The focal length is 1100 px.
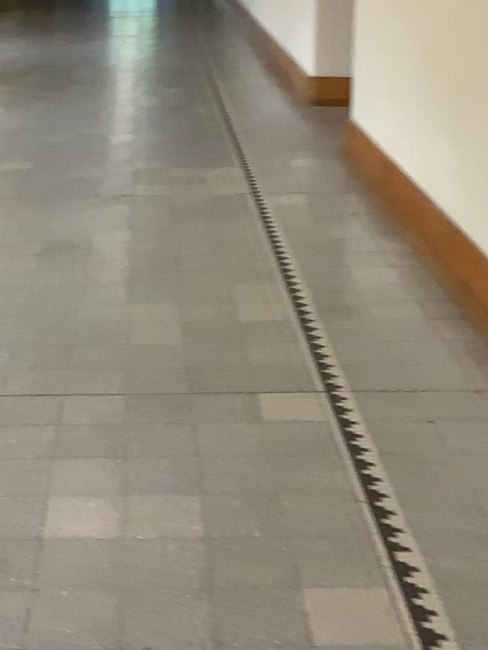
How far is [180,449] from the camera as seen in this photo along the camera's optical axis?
3163 mm

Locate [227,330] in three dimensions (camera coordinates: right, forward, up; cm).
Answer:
(-6, 398, -2)

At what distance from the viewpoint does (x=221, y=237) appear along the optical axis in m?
4.93

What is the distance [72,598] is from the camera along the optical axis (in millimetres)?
2500

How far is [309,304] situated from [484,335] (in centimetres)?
67

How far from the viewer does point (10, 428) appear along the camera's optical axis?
127 inches

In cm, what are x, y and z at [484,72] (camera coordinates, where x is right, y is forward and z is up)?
(84, 383, 88)

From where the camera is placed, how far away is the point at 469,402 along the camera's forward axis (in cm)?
349

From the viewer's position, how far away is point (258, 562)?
8.74 ft

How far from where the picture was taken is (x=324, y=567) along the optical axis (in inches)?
104

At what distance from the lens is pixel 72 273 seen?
445 cm

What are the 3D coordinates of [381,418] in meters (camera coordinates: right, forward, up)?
(0.40, 3.37, -0.27)

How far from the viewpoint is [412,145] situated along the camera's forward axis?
4911 mm
